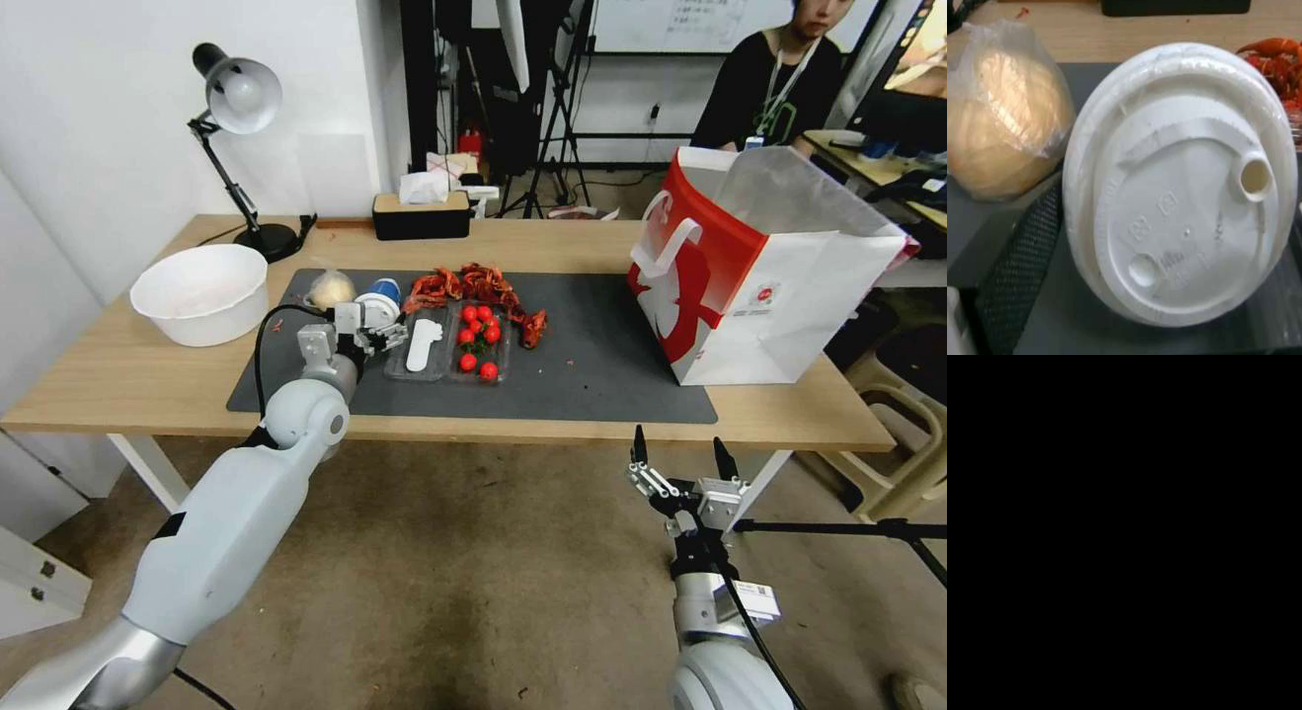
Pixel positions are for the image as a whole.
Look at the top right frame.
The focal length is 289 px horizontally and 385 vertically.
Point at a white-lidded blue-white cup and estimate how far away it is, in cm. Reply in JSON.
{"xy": [1180, 184], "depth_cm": 9.1}
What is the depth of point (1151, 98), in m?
0.091
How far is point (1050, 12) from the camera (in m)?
0.407
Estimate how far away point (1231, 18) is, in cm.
42.0
